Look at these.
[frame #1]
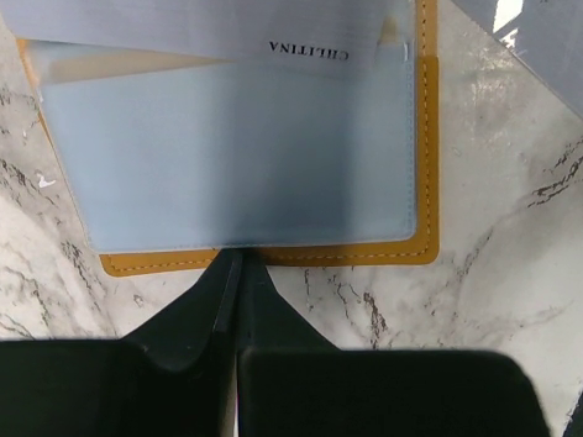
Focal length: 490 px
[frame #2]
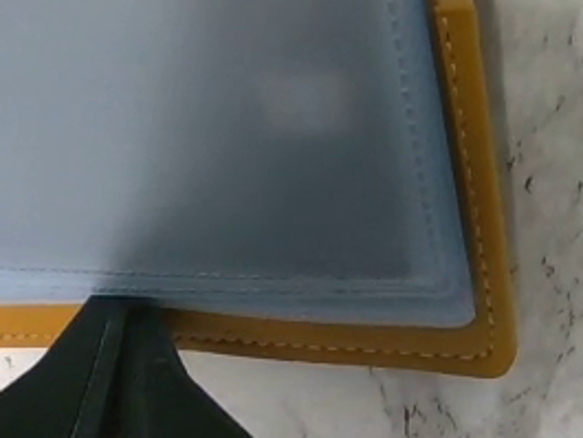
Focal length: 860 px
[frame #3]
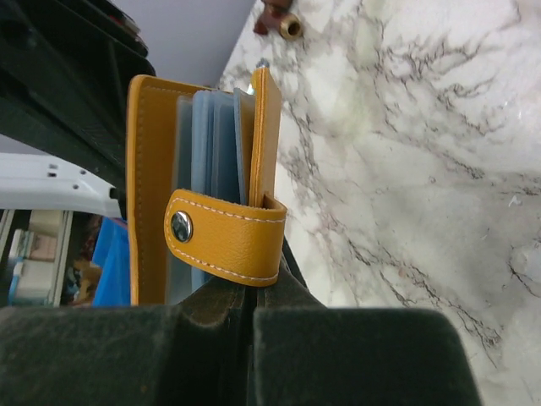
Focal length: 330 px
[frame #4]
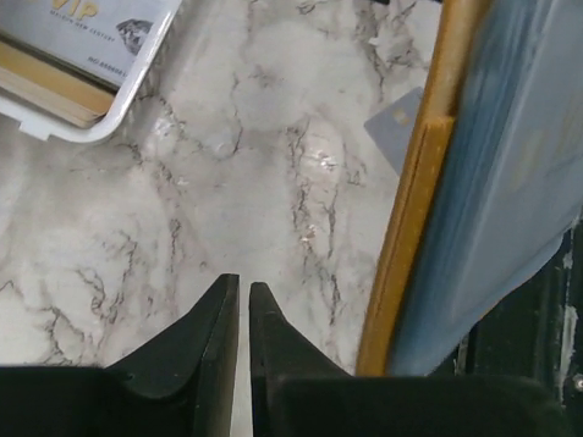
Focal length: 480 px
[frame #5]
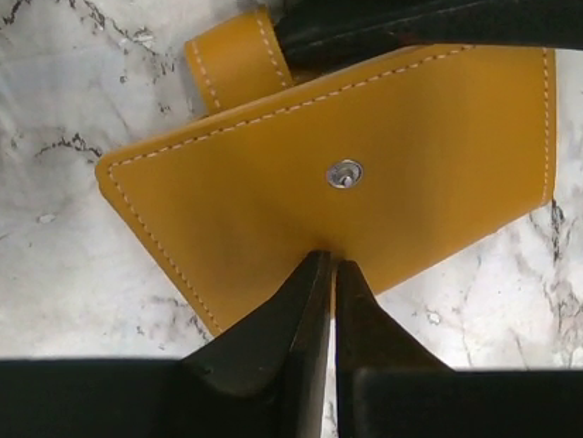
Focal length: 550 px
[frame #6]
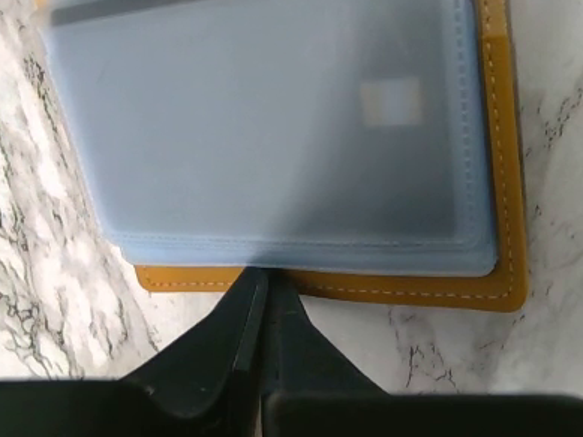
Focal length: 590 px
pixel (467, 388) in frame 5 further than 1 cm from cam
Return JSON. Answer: {"value": true}
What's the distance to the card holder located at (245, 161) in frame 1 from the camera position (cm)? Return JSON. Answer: {"value_cm": 12.2}
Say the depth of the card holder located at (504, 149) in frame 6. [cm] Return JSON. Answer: {"value_cm": 11.0}
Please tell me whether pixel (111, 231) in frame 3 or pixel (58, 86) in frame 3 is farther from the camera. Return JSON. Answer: {"value": "pixel (111, 231) in frame 3"}
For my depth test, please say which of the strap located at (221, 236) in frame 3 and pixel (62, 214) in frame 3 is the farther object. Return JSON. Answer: {"value": "pixel (62, 214) in frame 3"}
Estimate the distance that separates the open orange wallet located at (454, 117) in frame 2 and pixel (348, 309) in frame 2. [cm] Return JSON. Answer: {"value_cm": 3.3}
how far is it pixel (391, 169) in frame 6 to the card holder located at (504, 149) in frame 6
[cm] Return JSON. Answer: {"value_cm": 2.1}
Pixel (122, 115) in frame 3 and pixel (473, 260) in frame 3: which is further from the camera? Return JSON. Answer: {"value": "pixel (473, 260) in frame 3"}
